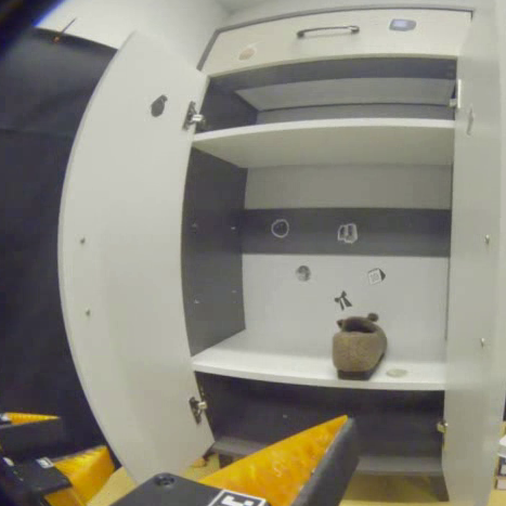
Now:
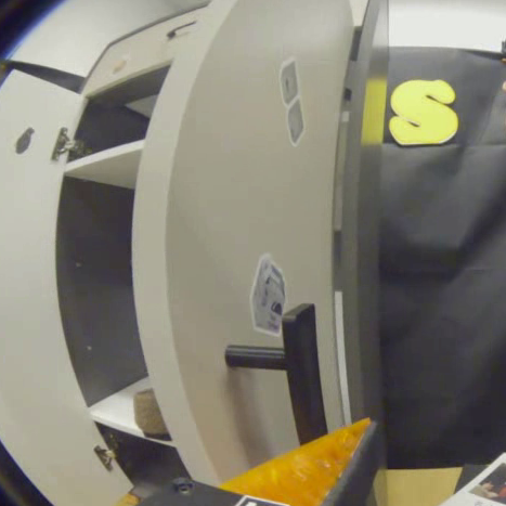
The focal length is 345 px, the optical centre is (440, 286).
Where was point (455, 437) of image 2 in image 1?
hidden
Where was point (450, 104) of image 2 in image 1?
hidden
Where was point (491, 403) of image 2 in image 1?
out of view
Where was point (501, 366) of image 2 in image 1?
out of view
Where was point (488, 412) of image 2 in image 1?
out of view
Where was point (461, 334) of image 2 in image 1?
out of view
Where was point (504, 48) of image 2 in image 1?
out of view
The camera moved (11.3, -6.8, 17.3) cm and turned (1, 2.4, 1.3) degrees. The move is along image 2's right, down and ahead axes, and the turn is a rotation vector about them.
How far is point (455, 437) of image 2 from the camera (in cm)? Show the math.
In image 1: hidden, so can't triangulate
Depth ≈ 90.7 cm
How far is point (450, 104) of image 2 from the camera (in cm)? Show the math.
In image 1: hidden, so can't triangulate
Depth ≈ 84.0 cm
